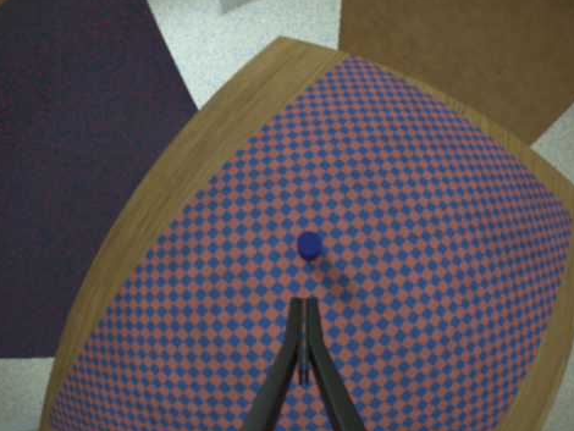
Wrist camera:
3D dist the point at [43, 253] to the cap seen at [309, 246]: 0.601 meters.
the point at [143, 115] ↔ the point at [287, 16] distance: 1.530 meters.
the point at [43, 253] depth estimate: 0.397 meters.
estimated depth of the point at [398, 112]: 0.249 meters.
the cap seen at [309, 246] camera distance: 0.180 meters.
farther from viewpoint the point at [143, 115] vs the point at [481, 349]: The point at [143, 115].
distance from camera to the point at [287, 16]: 1.470 meters.
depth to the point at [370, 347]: 0.173 meters.
